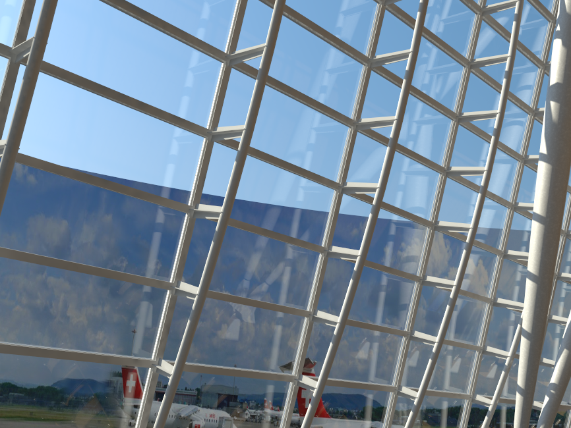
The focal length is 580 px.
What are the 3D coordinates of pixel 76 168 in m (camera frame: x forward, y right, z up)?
(7.23, -2.60, 0.56)

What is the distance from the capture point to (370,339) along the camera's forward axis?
10.8 meters

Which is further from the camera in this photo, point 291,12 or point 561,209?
point 561,209

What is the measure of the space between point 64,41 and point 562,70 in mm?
8776

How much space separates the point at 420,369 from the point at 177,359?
243 inches

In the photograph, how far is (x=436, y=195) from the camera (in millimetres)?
11808

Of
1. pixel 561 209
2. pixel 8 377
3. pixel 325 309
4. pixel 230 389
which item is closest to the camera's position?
pixel 8 377

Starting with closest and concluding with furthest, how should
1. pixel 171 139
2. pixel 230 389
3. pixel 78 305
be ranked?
1. pixel 78 305
2. pixel 171 139
3. pixel 230 389

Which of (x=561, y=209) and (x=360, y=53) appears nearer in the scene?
(x=360, y=53)

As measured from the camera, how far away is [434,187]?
11776 millimetres

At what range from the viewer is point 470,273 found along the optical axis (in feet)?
41.8

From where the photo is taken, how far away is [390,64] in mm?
10745

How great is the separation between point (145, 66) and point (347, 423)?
7.12 m

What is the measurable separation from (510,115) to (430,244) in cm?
386

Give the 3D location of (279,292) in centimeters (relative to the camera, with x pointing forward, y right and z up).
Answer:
(937, -10, -127)

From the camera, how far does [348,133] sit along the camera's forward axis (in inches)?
401

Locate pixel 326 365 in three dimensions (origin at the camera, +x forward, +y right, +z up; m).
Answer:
(9.16, 0.65, -2.42)

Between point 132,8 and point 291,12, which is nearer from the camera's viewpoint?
point 132,8

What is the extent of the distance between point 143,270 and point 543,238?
7655 millimetres

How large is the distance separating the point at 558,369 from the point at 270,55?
9.27 metres

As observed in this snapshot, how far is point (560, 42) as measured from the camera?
11247 millimetres

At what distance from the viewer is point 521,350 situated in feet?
37.6

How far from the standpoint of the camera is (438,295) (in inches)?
476
